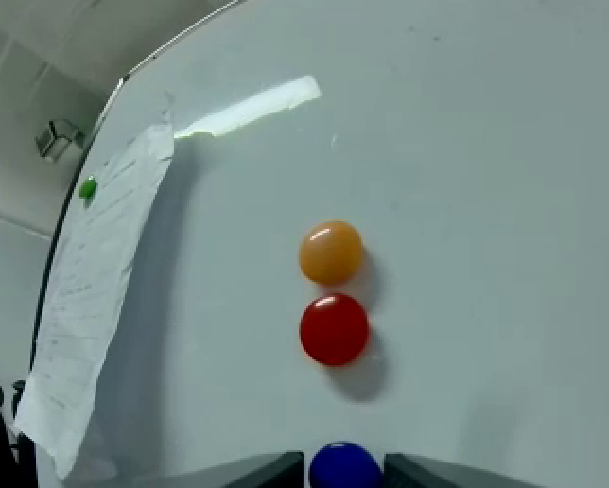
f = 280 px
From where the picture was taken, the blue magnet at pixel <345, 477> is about 9 centimeters away.
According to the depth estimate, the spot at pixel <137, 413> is 15 centimeters from the camera.
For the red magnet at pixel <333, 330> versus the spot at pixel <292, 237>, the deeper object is the spot at pixel <292, 237>.
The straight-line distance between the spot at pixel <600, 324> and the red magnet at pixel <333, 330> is 10 centimeters.
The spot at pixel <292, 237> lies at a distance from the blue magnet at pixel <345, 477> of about 11 centimeters.
